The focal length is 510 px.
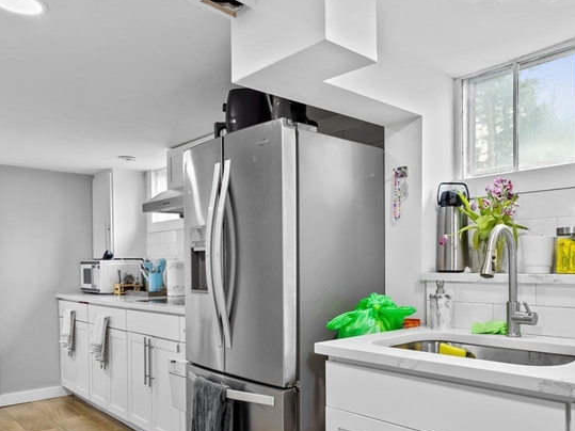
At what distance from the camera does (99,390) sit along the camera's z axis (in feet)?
13.7

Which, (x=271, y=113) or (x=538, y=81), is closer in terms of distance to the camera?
(x=538, y=81)

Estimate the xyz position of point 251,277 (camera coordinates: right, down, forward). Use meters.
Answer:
(-0.14, 0.27, 2.13)

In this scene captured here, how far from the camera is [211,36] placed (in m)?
2.29

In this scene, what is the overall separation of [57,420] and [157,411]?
55.1 inches

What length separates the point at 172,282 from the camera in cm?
411

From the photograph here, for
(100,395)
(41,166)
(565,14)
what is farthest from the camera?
(41,166)

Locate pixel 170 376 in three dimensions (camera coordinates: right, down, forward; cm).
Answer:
(-71, 99, 313)

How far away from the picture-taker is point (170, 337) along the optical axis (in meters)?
3.21

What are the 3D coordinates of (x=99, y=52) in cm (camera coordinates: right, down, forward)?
(-82, -71, 249)

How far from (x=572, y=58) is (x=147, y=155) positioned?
345cm

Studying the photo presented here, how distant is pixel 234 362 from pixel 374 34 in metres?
1.41

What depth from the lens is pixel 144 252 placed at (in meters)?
5.25

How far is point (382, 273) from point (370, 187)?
1.38ft

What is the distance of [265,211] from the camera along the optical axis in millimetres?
2097

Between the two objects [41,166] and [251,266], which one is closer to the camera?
[251,266]

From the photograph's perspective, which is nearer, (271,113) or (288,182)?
(288,182)

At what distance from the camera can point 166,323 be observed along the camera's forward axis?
3.25 metres

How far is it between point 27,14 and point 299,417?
73.3 inches

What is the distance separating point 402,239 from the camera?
234cm

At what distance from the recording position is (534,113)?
215cm

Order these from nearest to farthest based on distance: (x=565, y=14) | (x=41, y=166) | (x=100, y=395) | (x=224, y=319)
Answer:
1. (x=565, y=14)
2. (x=224, y=319)
3. (x=100, y=395)
4. (x=41, y=166)

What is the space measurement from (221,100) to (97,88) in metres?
0.65
